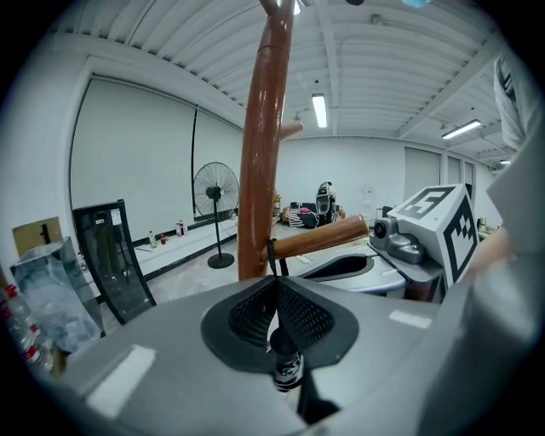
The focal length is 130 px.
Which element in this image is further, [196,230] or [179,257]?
[196,230]

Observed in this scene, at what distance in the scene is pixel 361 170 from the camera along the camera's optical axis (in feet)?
9.656

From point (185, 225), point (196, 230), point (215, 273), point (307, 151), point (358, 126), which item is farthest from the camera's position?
point (307, 151)

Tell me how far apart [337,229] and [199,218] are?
7.789 ft

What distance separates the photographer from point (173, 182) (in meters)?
1.528

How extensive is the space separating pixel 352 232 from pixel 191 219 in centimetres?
228.9

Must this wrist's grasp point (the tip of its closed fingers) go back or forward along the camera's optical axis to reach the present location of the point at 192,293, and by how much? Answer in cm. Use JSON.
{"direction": "forward", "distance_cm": 100.2}

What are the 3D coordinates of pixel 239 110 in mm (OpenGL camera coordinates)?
(-706, 2199, -2126)

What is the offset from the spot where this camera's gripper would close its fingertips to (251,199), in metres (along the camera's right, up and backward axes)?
(-0.028, 0.070, -0.004)

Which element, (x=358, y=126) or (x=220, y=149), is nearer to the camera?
(x=220, y=149)

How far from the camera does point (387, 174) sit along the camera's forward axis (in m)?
2.680

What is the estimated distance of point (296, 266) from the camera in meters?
1.698

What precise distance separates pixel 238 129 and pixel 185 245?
8.723 ft

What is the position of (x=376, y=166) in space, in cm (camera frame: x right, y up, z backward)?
(272.9, 136.4, -275.0)

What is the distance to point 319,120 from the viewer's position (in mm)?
2055

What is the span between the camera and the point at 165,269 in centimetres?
133.0

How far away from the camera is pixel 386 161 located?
2.620m

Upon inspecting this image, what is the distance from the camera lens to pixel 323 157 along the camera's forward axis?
3289mm

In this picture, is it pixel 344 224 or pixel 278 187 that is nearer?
pixel 344 224

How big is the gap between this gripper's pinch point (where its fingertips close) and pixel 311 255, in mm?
1993

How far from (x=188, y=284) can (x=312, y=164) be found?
3.814m

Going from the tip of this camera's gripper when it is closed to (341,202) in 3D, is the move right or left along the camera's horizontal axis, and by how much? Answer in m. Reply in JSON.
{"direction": "right", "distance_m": 1.845}

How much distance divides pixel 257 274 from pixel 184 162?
2.221 meters

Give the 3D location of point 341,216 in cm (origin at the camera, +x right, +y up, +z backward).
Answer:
(172.7, 2.2, -310.1)

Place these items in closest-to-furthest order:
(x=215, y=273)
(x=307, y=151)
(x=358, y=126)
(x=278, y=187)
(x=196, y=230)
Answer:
(x=215, y=273) < (x=196, y=230) < (x=358, y=126) < (x=307, y=151) < (x=278, y=187)

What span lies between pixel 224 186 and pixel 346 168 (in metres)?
3.132

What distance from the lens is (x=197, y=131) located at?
171.3 centimetres
